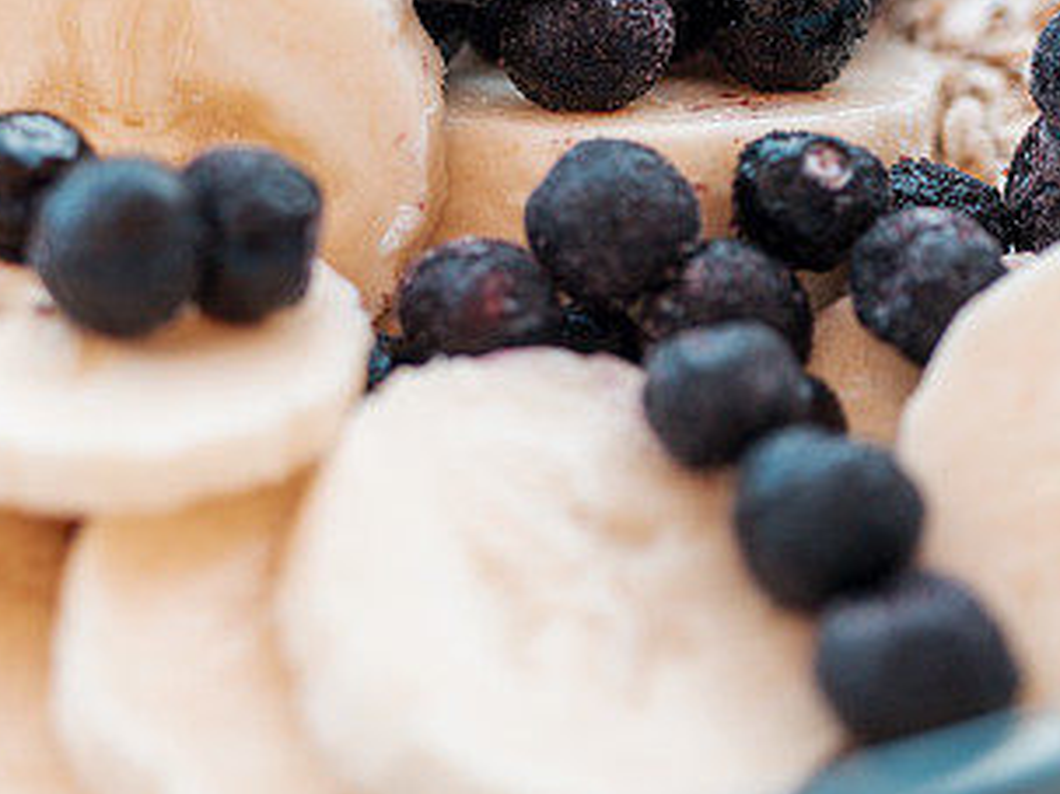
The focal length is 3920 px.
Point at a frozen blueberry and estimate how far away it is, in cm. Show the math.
Location: (823, 515)
Edges: (732, 505), (921, 526)
Apparent span = √((921 − 732)² + (526 − 505)²) = 190 px
Real span ≈ 1.0 cm
Depth = focal length × real span ÷ apparent span = 3920 × 1.0 ÷ 190 = 20.6 cm
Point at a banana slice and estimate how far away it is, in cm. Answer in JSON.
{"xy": [40, 379], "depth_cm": 22.0}
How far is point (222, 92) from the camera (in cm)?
25.0
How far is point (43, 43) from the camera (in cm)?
25.0
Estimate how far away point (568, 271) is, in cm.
23.8
